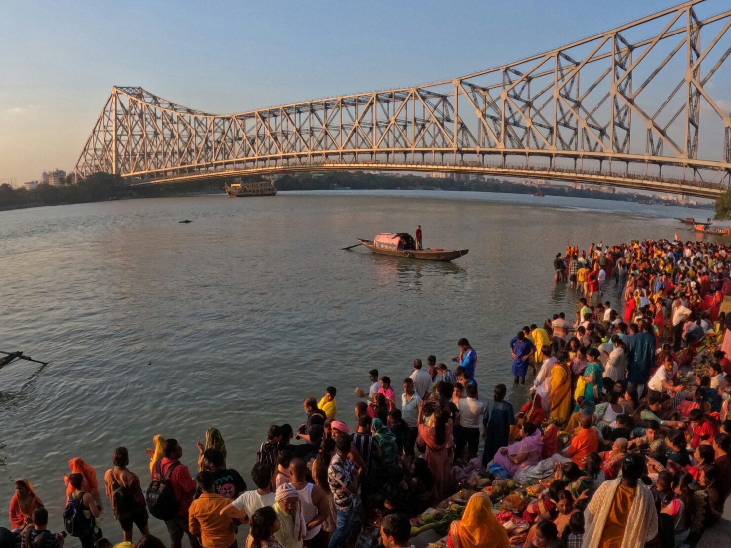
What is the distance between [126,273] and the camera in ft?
110

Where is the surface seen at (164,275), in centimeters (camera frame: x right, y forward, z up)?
(-1093, 3245, -10)

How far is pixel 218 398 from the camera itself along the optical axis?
43.7 feet

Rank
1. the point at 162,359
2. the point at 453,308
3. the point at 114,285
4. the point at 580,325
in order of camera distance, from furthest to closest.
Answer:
1. the point at 114,285
2. the point at 453,308
3. the point at 162,359
4. the point at 580,325

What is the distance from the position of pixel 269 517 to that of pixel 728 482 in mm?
4908

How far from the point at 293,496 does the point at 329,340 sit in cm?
1363

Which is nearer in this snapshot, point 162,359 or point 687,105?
point 162,359

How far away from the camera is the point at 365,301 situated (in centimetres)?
2368

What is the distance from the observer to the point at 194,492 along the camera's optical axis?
5.51 meters

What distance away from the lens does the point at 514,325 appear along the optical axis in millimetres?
19565

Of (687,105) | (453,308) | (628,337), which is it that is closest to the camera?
(628,337)

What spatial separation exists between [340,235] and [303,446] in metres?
44.8

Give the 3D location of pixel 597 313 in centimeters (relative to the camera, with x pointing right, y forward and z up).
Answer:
(542, 1508, -99)

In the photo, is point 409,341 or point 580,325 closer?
point 580,325

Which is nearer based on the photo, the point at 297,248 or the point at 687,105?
the point at 297,248

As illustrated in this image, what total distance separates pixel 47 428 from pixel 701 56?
7526 cm

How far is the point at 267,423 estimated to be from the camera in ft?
38.8

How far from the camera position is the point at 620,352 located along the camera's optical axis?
975 cm

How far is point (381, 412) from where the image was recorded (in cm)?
768

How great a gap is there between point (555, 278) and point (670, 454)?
68.4 feet

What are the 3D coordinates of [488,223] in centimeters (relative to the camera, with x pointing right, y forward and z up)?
(1150, 6050, 458)

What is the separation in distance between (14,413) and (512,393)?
11.0 metres

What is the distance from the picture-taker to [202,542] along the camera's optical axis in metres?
4.50
